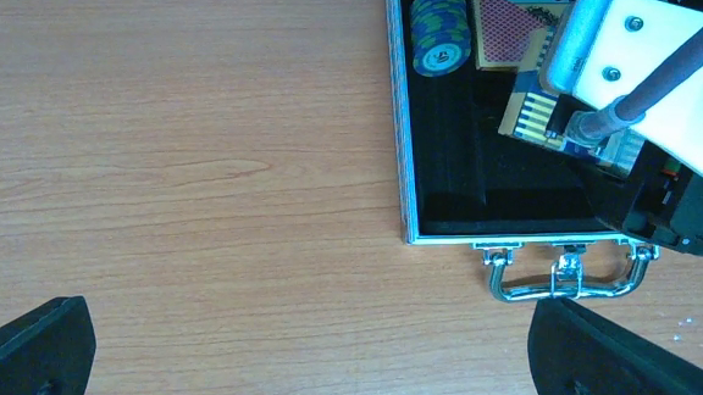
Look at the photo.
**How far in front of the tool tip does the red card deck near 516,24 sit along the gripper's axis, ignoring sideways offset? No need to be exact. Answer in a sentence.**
Looking down the gripper's axis, the fingertips are behind the red card deck near 516,24 by 27 centimetres.

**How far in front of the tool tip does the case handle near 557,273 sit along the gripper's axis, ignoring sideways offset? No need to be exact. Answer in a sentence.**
Looking down the gripper's axis, the fingertips are behind the case handle near 557,273 by 18 centimetres.

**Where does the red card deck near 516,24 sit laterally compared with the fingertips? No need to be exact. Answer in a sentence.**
For the fingers to line up with the red card deck near 516,24, the hand should shift 14 centimetres right.

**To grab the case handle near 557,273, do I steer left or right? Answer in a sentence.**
With the gripper as reference, the case handle near 557,273 sits to the right.

